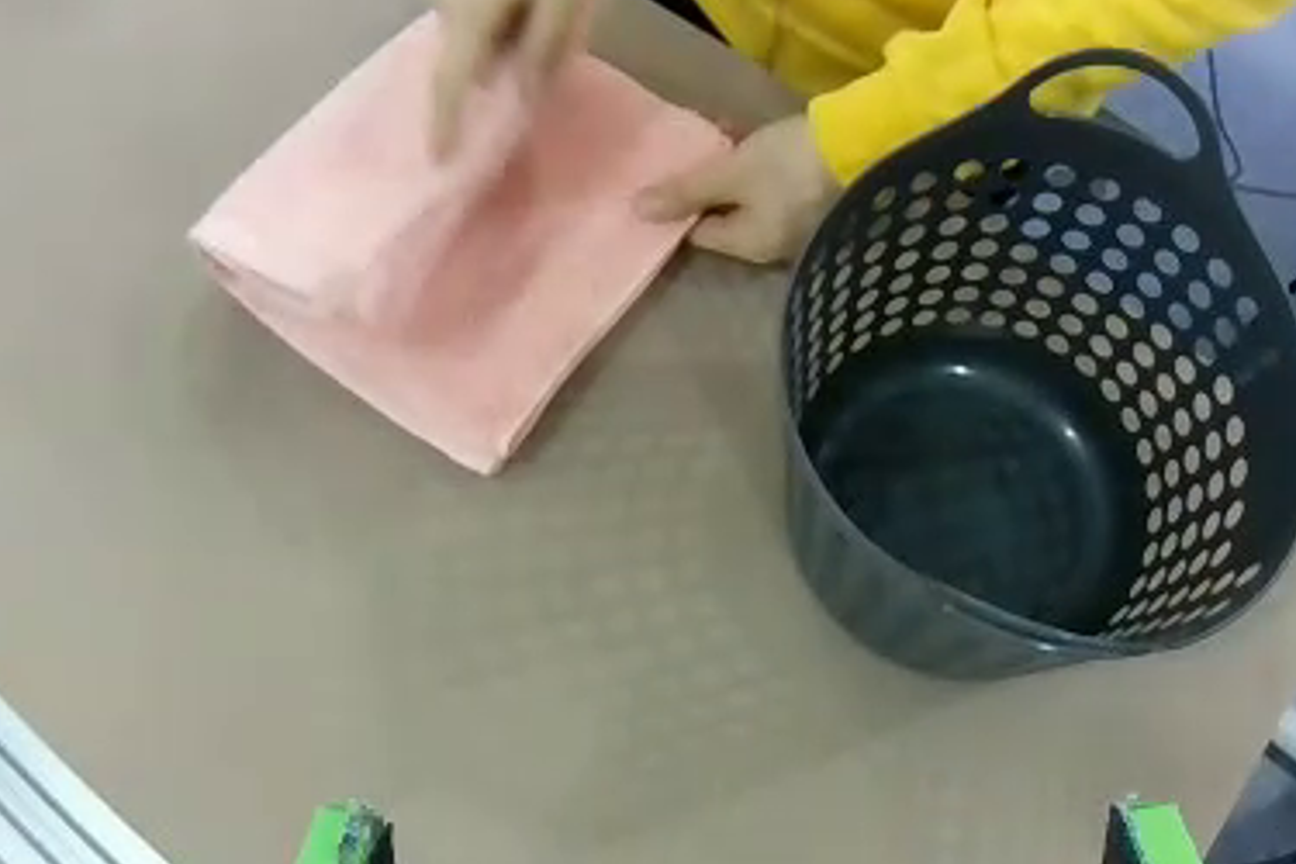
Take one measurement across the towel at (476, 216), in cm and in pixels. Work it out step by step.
Real size ~ 20.5 cm
Edge pixels: (329, 98), (609, 323)
Size in pixels = sqrt((609 - 329)**2 + (323 - 98)**2) = 359 px
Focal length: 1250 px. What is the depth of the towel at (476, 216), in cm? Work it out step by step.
Depth = focal length * real size / size in pixels = 1250 * 20.5 / 359 = 71.4 cm
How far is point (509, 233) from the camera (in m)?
0.708
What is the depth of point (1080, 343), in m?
0.652
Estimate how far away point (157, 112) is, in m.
0.747
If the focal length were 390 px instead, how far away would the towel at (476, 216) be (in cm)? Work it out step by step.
Depth = focal length * real size / size in pixels = 390 * 20.5 / 359 = 22.3 cm
